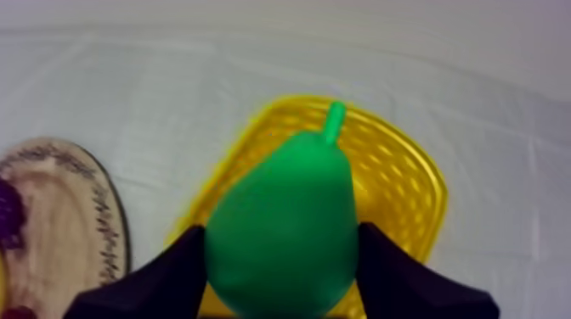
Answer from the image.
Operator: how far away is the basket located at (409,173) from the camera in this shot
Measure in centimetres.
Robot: approximately 29.1 centimetres
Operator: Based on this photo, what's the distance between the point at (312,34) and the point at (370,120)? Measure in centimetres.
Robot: approximately 20.1 centimetres
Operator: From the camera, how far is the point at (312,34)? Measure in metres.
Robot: approximately 0.420 metres
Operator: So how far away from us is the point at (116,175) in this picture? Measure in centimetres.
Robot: approximately 33.7 centimetres
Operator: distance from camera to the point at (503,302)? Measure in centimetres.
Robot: approximately 31.9 centimetres
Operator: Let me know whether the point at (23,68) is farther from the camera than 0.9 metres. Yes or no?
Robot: no
